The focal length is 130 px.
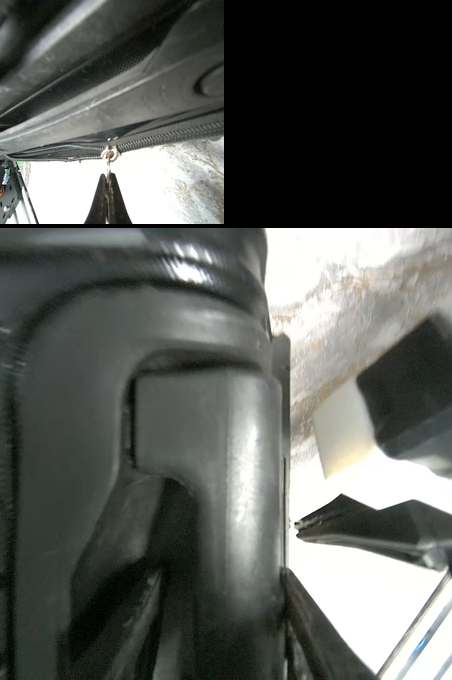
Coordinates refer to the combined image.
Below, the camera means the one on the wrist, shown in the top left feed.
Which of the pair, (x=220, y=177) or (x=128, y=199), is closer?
(x=220, y=177)

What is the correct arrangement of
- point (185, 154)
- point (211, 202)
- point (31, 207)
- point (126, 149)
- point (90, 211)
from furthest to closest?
point (31, 207) → point (185, 154) → point (211, 202) → point (126, 149) → point (90, 211)

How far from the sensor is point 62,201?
0.746 feet

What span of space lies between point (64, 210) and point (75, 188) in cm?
3.9

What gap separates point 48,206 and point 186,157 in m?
0.260

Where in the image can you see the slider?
(110, 153)

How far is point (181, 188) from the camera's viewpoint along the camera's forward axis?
5.66 inches

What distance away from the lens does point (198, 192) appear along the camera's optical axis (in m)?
0.135

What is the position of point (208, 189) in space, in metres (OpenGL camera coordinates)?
(0.100, -0.075, -0.132)

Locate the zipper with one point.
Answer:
(187,132)

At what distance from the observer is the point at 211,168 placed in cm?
13.6

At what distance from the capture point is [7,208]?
0.278 metres

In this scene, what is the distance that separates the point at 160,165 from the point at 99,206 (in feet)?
0.402

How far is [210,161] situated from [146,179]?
0.076 metres

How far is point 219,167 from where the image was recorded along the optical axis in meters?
0.133

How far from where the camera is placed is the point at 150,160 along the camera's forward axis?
0.172 metres

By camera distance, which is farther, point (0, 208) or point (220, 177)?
point (0, 208)

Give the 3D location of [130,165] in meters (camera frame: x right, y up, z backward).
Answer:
(0.027, -0.072, -0.184)

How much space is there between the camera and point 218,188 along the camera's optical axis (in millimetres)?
128
